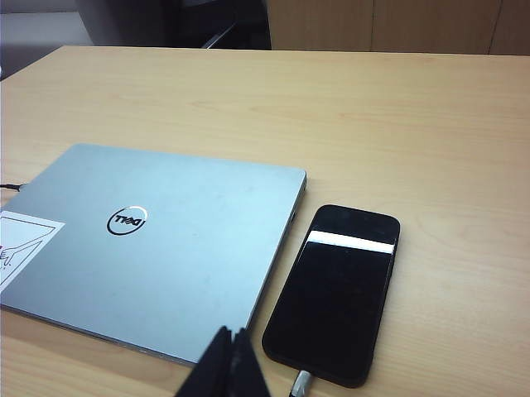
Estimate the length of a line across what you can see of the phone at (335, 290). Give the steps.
Physical size ~ 7.9 cm
Endpoints: (289, 275), (383, 306)
Size in pixels = sqrt((383 - 289)**2 + (306 - 275)**2) = 99 px
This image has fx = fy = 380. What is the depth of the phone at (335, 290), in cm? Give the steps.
Distance from the camera = focal length * physical size / size in pixels = 380 * 7.9 / 99 = 30.3 cm
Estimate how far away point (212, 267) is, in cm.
32.8
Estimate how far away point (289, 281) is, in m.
0.32
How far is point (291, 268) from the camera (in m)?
0.34
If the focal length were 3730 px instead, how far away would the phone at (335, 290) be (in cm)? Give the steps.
Distance from the camera = focal length * physical size / size in pixels = 3730 * 7.9 / 99 = 297.6 cm
